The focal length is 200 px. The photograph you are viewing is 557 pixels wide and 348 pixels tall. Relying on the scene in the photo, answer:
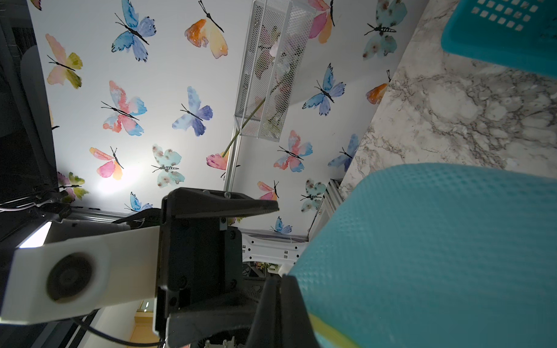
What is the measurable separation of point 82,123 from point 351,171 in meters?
0.86

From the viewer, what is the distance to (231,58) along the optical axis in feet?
1.89

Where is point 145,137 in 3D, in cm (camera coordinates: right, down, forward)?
(-43.5, -11.1, 65.9)

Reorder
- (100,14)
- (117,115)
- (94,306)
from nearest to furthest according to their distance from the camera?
(94,306) → (100,14) → (117,115)

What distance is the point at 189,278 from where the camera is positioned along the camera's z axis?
0.489 ft

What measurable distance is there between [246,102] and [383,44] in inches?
16.46

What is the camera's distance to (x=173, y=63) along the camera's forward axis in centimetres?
57.1

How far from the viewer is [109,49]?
54.3cm

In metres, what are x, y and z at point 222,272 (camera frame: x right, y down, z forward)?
(-0.047, 0.078, 0.171)

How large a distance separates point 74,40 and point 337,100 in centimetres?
74.1

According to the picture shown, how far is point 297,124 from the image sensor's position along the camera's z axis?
26.93 inches

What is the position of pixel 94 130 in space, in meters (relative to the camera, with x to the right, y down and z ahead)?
(-0.579, -0.128, 0.630)

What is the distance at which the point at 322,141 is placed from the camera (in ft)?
2.36

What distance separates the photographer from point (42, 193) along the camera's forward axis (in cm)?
61.3

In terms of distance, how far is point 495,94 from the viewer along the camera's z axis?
32.4 centimetres

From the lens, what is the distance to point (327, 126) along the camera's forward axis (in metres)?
0.69

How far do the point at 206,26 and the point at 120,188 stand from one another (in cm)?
58.4

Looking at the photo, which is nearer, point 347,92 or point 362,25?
point 362,25

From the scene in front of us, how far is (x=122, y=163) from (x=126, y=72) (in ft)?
0.92

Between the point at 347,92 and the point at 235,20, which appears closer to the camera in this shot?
the point at 235,20

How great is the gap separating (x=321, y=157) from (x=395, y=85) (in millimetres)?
305

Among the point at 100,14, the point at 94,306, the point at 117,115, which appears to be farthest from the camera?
the point at 117,115

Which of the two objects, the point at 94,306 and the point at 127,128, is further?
the point at 127,128
